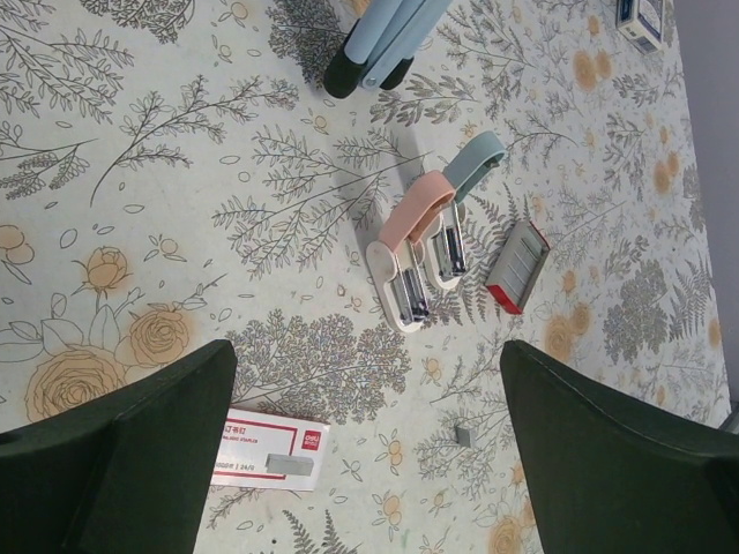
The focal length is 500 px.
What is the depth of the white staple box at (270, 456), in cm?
25.0
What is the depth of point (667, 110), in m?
0.596
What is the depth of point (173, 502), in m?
0.103
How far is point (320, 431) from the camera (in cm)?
27.1
